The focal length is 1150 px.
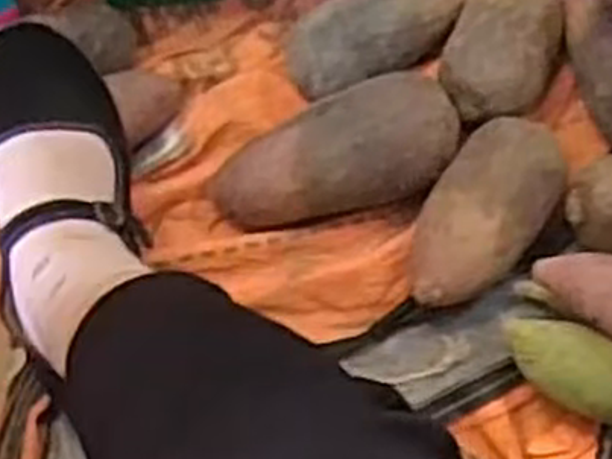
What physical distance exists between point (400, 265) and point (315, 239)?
6.1 centimetres

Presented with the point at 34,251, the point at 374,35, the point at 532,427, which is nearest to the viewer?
the point at 34,251

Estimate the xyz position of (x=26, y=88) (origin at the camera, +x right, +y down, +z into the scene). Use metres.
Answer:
(-0.170, -0.086, 0.714)

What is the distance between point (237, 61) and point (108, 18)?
9.6 centimetres

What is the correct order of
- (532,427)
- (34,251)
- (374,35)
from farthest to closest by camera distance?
(374,35) > (532,427) > (34,251)

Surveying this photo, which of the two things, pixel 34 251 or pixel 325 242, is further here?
pixel 325 242

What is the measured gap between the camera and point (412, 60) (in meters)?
0.822

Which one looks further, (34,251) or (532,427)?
(532,427)

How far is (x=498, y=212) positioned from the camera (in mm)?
728

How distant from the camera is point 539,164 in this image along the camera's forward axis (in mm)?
733

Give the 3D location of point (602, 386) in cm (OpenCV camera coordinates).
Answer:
(18.0, 9.6, 69.6)

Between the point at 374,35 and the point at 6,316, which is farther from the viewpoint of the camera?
the point at 374,35

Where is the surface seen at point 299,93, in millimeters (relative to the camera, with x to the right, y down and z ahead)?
(-4, -97, 817)

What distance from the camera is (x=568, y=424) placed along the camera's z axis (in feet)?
2.402

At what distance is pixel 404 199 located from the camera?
30.97 inches

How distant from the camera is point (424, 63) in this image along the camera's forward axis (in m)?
0.833

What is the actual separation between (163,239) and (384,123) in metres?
0.174

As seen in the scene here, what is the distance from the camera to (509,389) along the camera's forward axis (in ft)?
2.384

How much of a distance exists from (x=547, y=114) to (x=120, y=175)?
0.301m

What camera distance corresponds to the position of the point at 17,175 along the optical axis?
69.8 cm

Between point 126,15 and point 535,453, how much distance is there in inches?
16.87

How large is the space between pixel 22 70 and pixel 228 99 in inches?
6.15

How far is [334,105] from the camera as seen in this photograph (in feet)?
2.468
